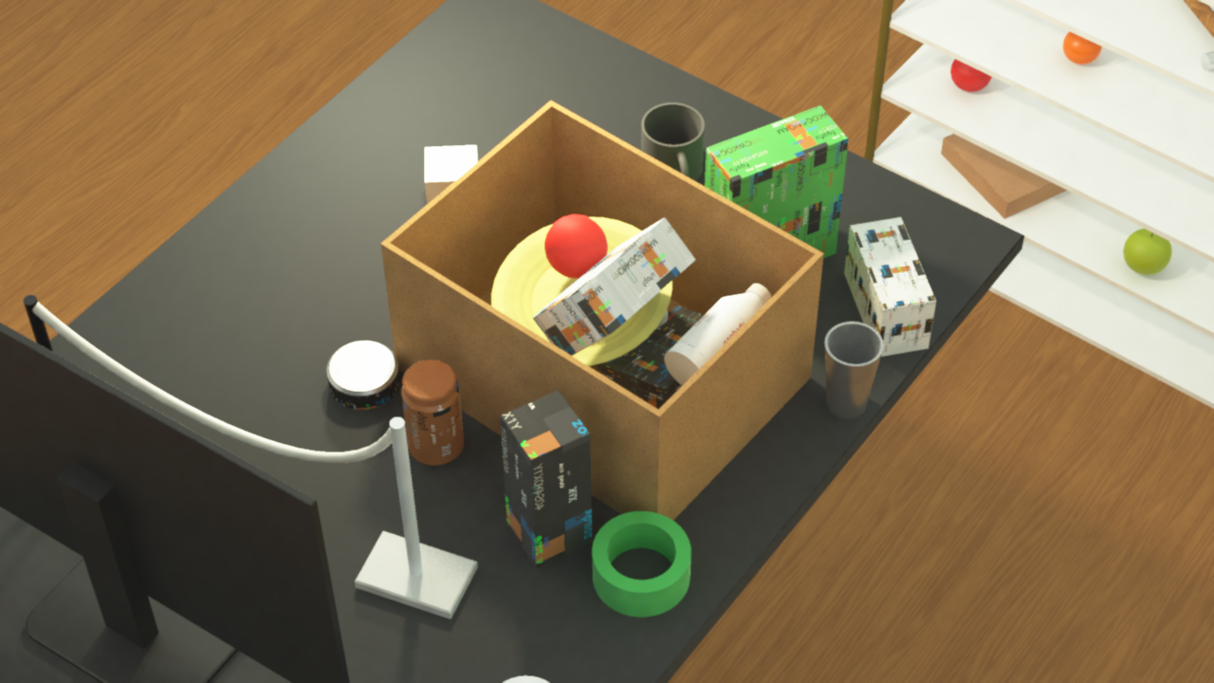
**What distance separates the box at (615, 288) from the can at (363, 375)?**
That's roughly 0.37 m.

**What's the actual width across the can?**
I'd say 0.08 m.

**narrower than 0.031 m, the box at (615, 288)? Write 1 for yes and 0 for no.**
0

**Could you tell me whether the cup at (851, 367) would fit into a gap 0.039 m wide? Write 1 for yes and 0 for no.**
0

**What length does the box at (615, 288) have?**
I'd guess 0.19 m.

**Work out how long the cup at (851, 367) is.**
Estimated 0.12 m.

